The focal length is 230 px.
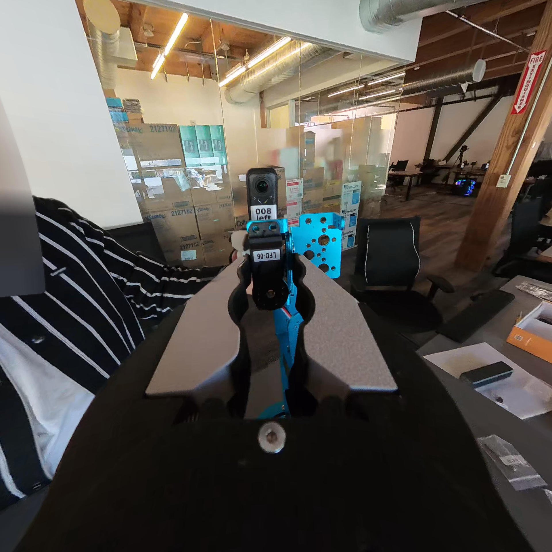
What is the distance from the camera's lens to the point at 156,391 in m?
0.063

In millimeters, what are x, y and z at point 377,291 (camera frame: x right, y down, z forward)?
(804, 119, 1826)

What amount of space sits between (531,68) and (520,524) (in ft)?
11.614

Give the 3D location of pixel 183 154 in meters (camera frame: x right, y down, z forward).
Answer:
(-0.828, -1.088, 2.080)

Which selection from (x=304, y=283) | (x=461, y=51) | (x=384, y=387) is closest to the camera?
(x=384, y=387)

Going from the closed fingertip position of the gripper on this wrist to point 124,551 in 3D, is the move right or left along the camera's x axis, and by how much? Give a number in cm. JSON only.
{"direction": "left", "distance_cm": 2.3}

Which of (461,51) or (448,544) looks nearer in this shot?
(448,544)

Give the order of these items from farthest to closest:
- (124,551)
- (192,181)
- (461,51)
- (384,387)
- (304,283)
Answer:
(461,51) → (192,181) → (304,283) → (384,387) → (124,551)

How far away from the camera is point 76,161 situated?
164.4cm

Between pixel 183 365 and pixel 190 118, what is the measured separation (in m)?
5.833

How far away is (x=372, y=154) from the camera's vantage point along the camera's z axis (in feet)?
10.865

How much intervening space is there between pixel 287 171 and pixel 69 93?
191.2cm

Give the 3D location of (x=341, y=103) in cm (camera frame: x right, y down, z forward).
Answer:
(82.6, -219.4, 293.8)

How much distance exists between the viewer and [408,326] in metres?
1.452

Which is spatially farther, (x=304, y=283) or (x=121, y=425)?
(x=304, y=283)

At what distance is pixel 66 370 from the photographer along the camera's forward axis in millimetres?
321

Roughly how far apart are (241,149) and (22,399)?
249.9 cm

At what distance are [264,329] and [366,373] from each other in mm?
2147

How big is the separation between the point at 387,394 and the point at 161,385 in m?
0.062

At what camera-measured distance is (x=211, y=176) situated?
2.270 meters

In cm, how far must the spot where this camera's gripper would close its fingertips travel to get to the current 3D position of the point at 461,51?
677.5

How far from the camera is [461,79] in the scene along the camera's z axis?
14.286ft

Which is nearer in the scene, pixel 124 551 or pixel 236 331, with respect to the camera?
pixel 124 551

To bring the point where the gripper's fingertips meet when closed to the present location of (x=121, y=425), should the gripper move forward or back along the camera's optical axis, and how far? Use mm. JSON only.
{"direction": "back", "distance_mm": 97}

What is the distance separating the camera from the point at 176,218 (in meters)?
2.244

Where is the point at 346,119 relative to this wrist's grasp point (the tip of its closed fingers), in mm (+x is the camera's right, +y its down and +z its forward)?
(876, -1947, 2741)

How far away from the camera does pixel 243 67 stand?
3675mm
